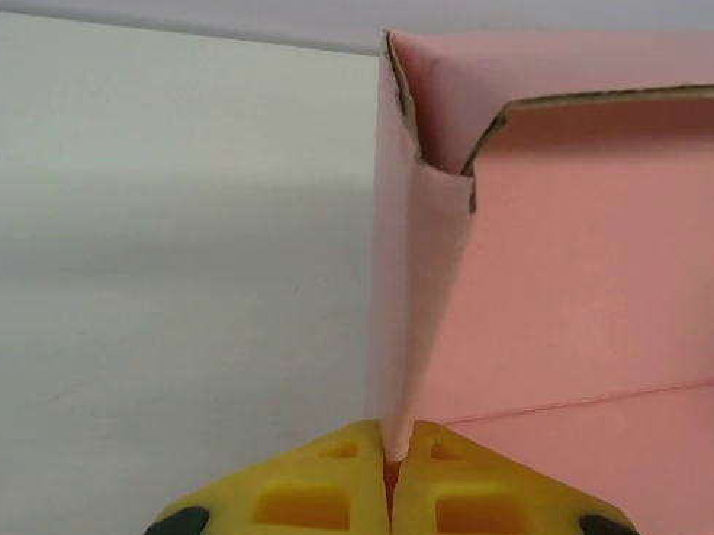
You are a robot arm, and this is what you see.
How far does the spot at pixel <285, 461> lie from the point of view of this shot in cm?
approx. 7.8 centimeters
Distance between the paper box at pixel <629, 271> and the spot at pixel <173, 221> please
Measure in cm.
approx. 27.7 centimeters
Guess how far the paper box at pixel <629, 271> is from the lens. Measure in cm.
approx. 11.1 centimeters
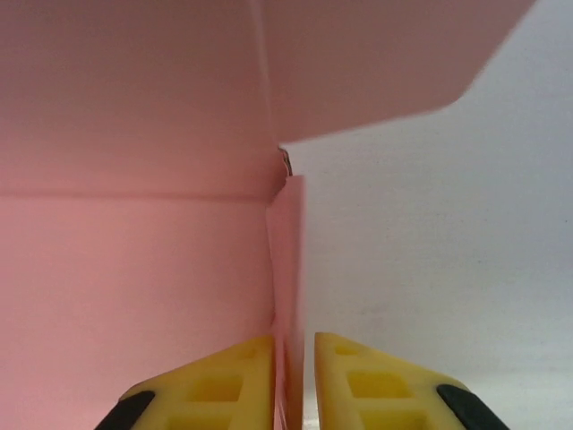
How far does the spot at pixel <376, 190> lie from the point of view of this shot in cm?
approx. 11.8 centimeters
Distance between the spot at pixel <186, 399> and the paper box at pixel <134, 251> please
Measure in cm.
approx. 6.1 centimeters
Guess how far the paper box at pixel <134, 251> is from the lens. Measure in cm.
approx. 11.3 centimeters
